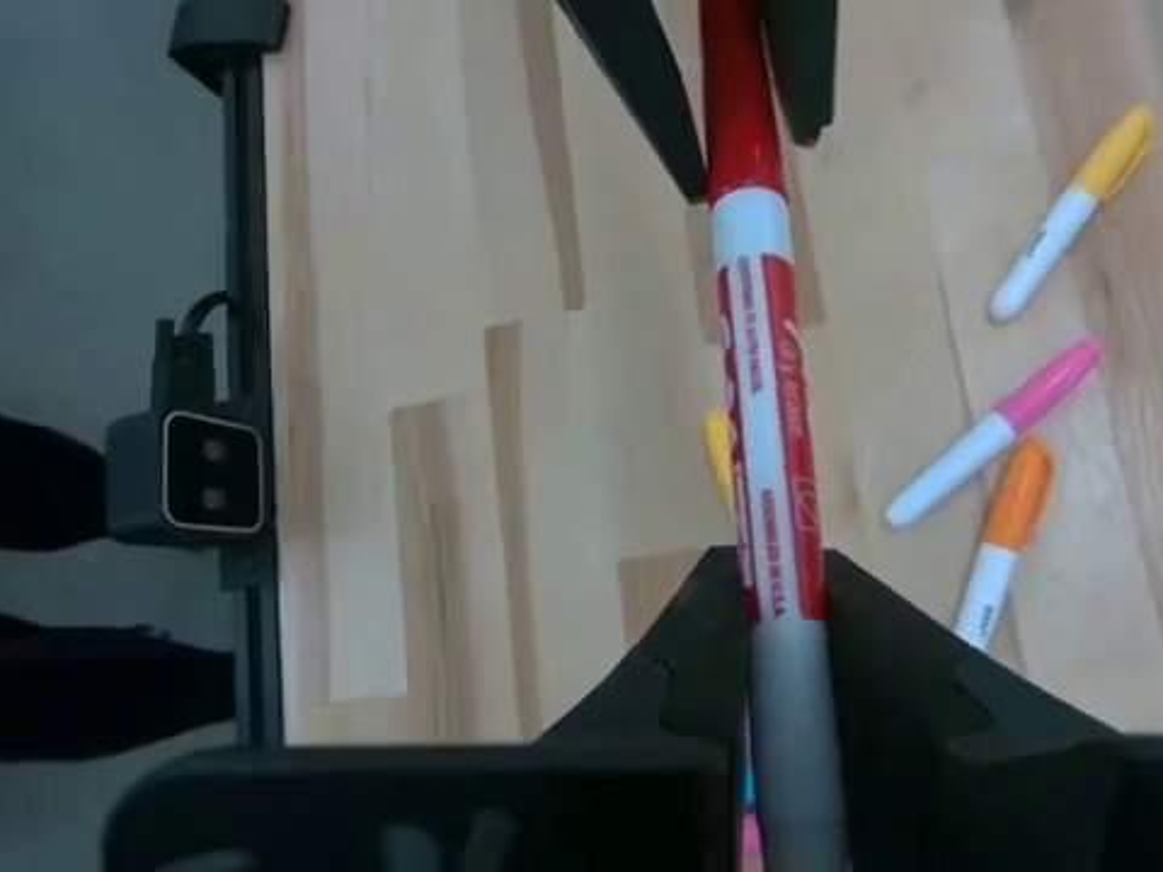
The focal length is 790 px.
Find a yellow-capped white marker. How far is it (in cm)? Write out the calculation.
Pixel: (1120, 153)
Edge pixels: (991, 311), (1153, 112)
Span in the image = √((1153 - 991)² + (311 - 112)²) = 257 px
Real span ≈ 9.1 cm
Depth = focal length × real span / span in the image = 790 × 9.1 / 257 = 28.0 cm
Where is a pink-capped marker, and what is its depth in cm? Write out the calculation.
Pixel: (1055, 379)
Edge pixels: (890, 521), (1096, 345)
Span in the image = √((1096 - 890)² + (521 - 345)²) = 271 px
Real span ≈ 9.0 cm
Depth = focal length × real span / span in the image = 790 × 9.0 / 271 = 26.2 cm
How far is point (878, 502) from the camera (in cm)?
27.6
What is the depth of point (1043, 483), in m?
0.26
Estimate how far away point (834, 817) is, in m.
0.08
